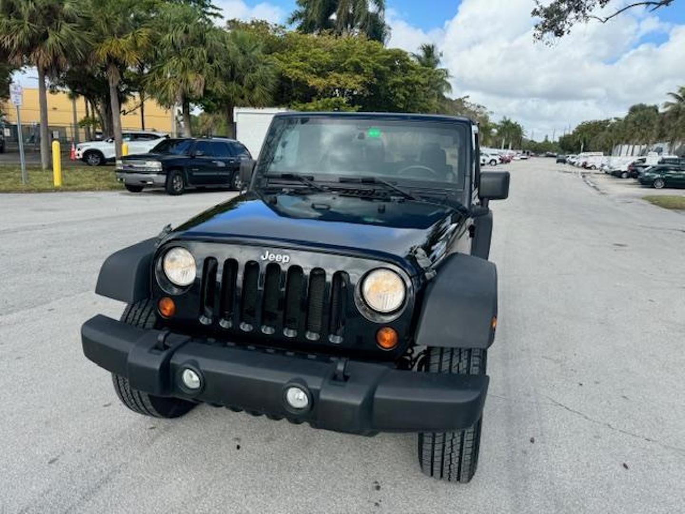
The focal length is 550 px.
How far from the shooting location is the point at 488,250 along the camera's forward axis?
4.77 meters

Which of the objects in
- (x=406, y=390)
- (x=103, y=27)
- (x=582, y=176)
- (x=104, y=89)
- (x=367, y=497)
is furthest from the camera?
(x=582, y=176)

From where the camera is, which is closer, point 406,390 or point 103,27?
point 406,390

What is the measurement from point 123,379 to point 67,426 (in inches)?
20.2

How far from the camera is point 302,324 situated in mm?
2391

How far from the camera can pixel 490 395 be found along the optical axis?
361 cm

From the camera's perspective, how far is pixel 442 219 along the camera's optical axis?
302cm

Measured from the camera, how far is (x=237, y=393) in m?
2.25

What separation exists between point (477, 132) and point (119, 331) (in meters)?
3.04

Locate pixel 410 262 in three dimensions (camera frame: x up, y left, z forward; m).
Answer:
(-0.02, -0.29, 2.37)

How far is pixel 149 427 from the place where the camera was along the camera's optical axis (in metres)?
3.11

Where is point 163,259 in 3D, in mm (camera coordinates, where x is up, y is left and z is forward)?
(-12, 852, 2615)

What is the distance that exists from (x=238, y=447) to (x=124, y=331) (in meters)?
0.90

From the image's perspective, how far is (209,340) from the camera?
254 cm

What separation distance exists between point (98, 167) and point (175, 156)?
30.1ft

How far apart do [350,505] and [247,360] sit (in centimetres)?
86

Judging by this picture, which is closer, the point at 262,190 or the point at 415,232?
the point at 415,232

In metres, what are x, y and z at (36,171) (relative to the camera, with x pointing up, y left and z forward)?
(2.98, 10.66, 19.11)

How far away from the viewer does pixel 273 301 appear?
7.97 ft

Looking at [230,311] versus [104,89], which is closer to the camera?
[230,311]

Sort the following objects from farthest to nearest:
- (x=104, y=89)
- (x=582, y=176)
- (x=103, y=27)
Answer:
(x=582, y=176), (x=104, y=89), (x=103, y=27)

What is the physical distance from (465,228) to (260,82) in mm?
23002

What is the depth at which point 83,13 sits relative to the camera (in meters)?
17.3
